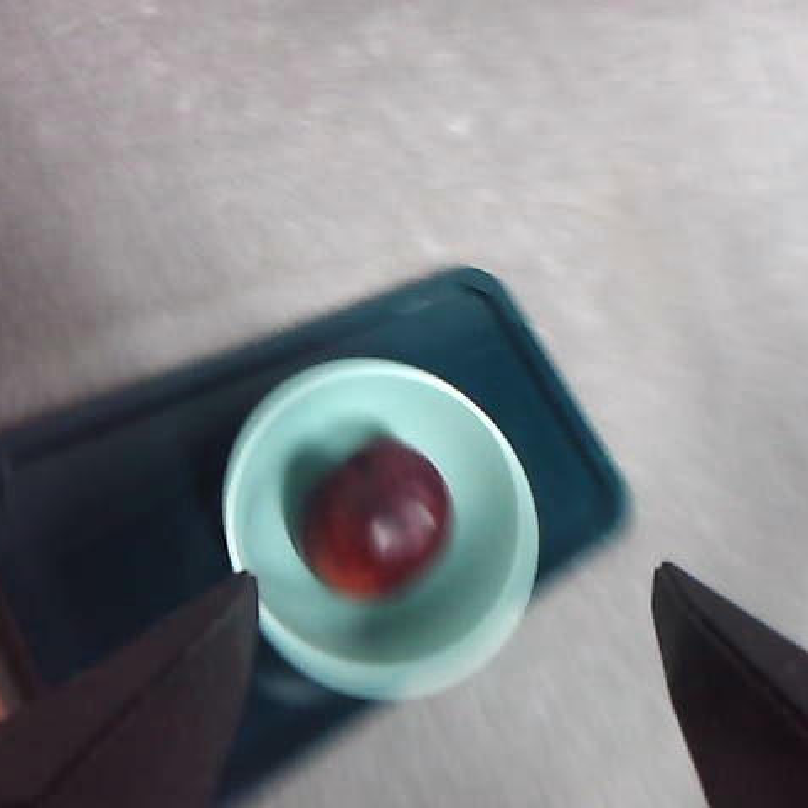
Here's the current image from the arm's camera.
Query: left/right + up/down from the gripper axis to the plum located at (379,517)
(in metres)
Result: Move the gripper 0.031 metres left and 0.072 metres down.
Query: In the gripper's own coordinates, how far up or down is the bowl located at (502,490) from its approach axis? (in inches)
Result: Move the gripper 3.1 inches down.
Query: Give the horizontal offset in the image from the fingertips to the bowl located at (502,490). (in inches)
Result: It comes to 0.7 inches right.
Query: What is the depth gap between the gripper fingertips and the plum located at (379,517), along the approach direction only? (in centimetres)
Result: 15.4 centimetres in the pointing direction.
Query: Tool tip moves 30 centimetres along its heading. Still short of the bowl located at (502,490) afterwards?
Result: no
